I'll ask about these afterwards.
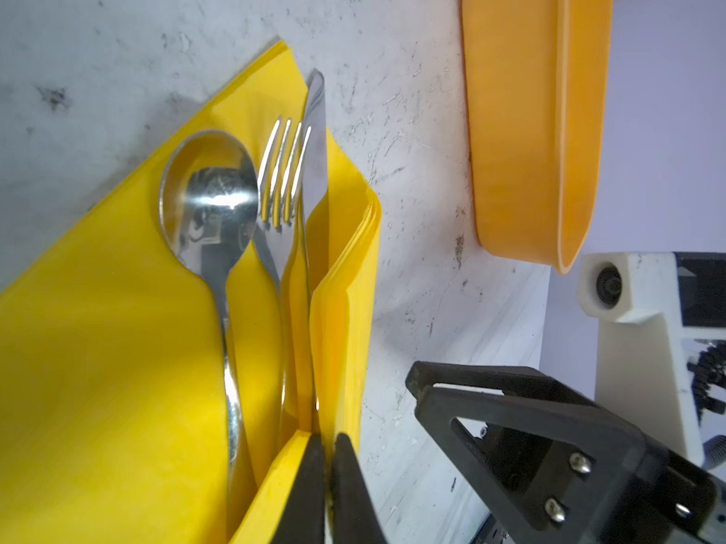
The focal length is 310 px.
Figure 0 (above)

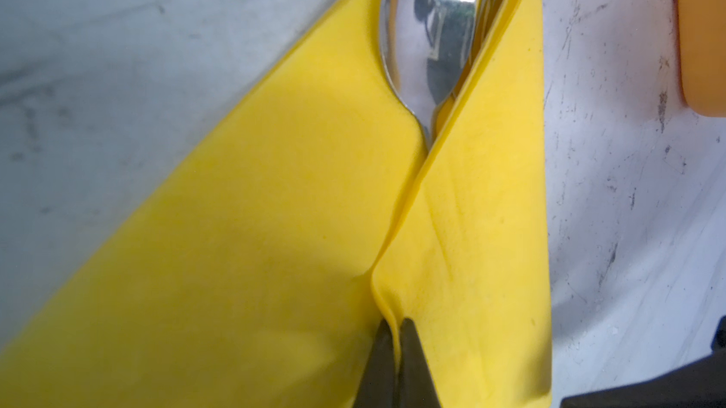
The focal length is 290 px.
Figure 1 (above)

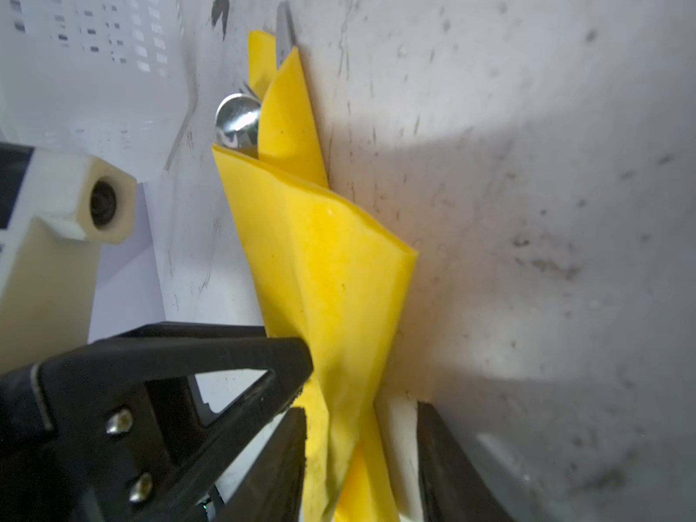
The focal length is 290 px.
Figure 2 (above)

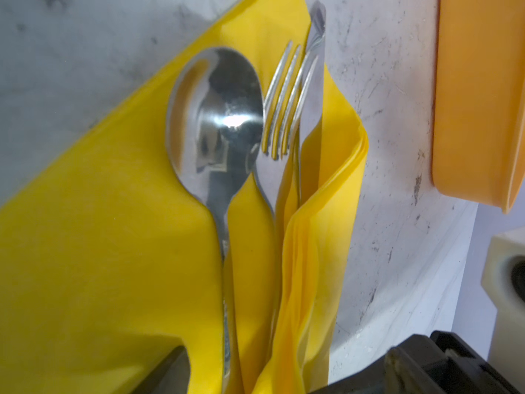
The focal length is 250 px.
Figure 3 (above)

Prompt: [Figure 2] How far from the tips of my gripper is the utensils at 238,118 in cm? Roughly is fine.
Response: Something like 12 centimeters.

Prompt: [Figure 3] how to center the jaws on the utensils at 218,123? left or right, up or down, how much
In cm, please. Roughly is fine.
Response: 2 centimeters left and 8 centimeters up in the gripper frame.

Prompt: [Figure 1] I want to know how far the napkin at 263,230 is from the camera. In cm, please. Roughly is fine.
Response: The depth is 7 centimeters.

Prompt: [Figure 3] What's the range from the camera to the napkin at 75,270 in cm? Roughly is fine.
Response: It's roughly 7 centimeters from the lens.

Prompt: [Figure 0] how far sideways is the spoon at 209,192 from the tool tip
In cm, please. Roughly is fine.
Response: Something like 4 centimeters left.

